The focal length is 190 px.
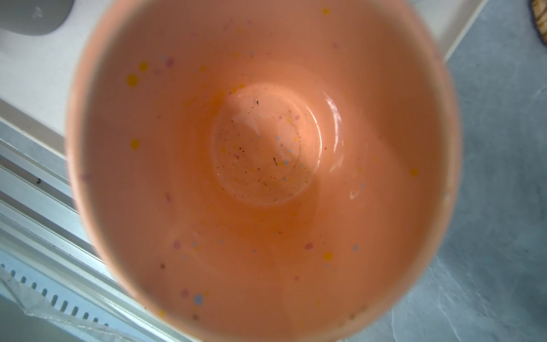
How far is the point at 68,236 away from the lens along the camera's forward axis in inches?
6.75

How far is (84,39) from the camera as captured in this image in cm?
13.8

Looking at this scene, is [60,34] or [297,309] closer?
[297,309]

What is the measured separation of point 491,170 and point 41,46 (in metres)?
0.338

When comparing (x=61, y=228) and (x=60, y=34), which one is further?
(x=61, y=228)

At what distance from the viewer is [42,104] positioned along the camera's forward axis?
0.148 metres

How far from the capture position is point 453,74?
0.129 m

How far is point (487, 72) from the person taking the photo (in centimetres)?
12.8

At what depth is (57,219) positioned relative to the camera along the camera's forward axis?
0.169 meters

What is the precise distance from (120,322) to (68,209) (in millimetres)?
110

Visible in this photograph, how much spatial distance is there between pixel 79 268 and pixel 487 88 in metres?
0.351

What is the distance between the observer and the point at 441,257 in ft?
0.498

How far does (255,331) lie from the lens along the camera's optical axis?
0.192 ft

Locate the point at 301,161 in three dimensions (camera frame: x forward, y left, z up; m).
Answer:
(0.124, -0.022, 0.002)

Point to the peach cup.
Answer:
[266,177]

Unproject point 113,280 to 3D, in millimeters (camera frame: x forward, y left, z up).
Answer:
(177, 141, -100)

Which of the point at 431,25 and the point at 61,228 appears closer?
the point at 431,25

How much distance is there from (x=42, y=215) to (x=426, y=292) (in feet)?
1.095
